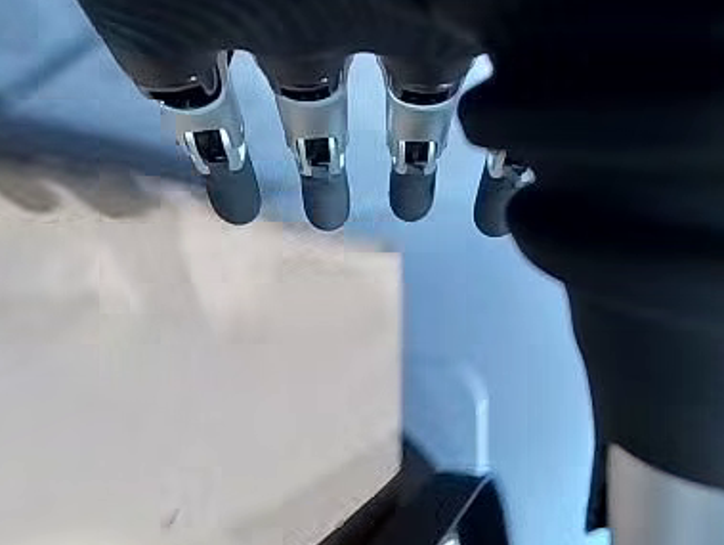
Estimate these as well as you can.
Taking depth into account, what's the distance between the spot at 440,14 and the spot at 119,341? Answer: 15.3 cm
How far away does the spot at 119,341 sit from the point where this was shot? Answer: 18.4 cm
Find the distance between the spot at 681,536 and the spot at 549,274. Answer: 3.2 cm
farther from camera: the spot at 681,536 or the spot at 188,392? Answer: the spot at 188,392
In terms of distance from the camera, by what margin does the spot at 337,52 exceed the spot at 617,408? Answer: 2.9 cm
